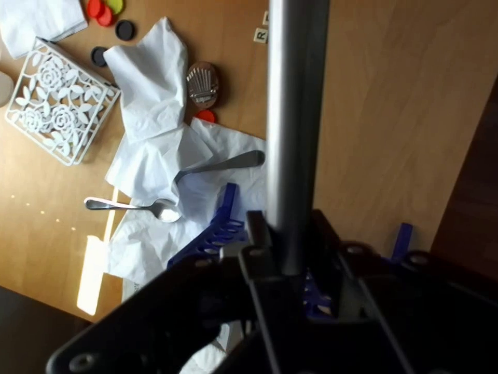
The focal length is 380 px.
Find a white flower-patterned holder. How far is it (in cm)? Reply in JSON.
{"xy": [63, 97], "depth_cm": 62.9}
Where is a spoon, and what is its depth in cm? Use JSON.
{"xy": [165, 211], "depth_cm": 63.4}
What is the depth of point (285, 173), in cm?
13.7
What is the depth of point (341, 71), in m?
0.540
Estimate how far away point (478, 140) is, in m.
1.168
